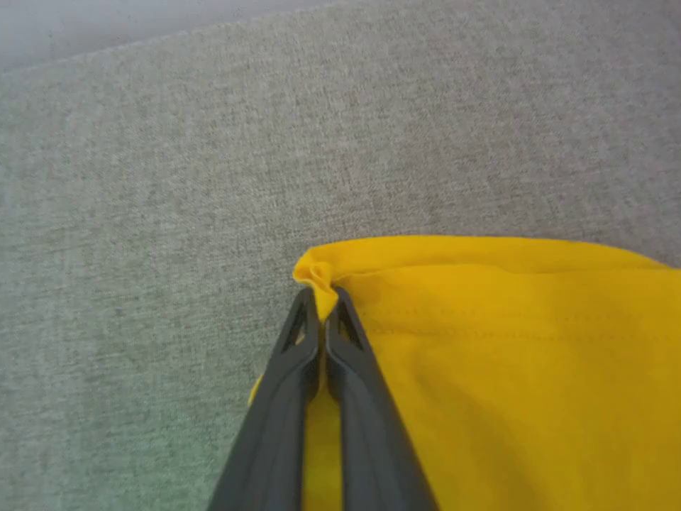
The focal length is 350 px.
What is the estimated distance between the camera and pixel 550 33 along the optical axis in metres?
0.13

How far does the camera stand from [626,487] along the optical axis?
92mm

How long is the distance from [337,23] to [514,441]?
0.509 feet

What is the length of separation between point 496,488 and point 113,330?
0.12m

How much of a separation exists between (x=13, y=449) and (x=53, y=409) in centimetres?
1.8

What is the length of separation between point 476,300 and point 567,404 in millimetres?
37

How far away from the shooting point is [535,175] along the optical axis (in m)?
0.12

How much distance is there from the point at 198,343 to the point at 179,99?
3.53 inches

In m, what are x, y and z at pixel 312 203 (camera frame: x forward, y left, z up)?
(0.117, 0.010, 0.017)

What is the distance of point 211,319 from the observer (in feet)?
0.36

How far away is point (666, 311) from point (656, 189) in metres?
0.04

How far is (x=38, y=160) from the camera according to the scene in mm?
124

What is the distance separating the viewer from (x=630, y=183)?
0.376 feet

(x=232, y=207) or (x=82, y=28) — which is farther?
(x=82, y=28)

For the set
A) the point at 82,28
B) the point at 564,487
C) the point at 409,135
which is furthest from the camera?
the point at 82,28

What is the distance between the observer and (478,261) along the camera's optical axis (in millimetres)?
108

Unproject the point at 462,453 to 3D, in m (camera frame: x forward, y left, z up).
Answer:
(0.095, -0.033, -0.054)

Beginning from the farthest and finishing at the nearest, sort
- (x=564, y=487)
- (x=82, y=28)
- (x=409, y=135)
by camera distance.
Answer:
(x=82, y=28)
(x=409, y=135)
(x=564, y=487)

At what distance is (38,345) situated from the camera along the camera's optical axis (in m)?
0.11

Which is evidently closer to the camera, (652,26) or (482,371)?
(482,371)

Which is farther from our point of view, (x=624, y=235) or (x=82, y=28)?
(x=82, y=28)

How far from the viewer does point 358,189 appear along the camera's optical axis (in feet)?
0.39

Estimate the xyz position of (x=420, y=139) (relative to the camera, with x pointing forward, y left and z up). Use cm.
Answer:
(12.0, -2.7, 4.0)
